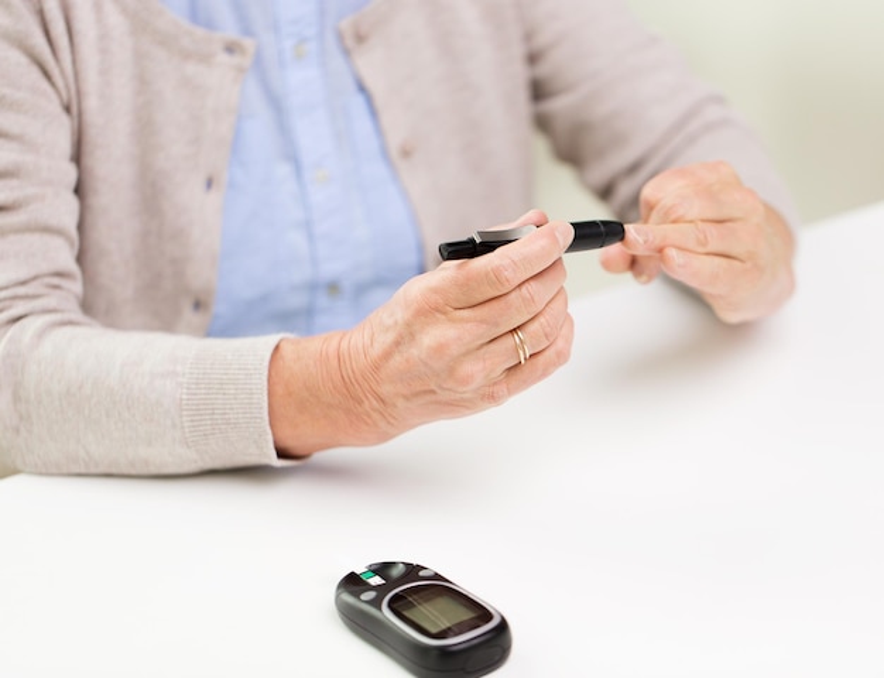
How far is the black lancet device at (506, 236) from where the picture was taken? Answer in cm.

74 cm

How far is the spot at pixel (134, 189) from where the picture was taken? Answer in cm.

95 cm

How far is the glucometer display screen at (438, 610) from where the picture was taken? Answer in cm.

66 cm

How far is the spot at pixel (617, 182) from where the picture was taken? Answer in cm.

109 cm

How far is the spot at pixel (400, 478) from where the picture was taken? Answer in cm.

80 cm

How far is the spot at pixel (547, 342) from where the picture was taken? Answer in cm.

76 cm

